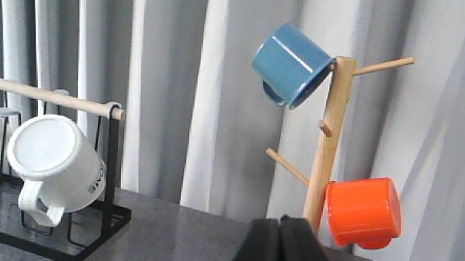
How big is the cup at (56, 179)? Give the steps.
Real size: about 11.4 cm
Endpoints: (21, 126), (77, 210)
Size in the image = sqrt((77 - 21)^2 + (210 - 126)^2) = 101 px
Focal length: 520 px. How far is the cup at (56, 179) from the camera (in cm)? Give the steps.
Distance = focal length * real size / size in the image = 520 * 11.4 / 101 = 58.7 cm
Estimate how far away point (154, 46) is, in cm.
73.3
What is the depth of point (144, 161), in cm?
79.1
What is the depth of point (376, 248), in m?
0.60
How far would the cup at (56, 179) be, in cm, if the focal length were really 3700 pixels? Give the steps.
Distance = focal length * real size / size in the image = 3700 * 11.4 / 101 = 417.6 cm
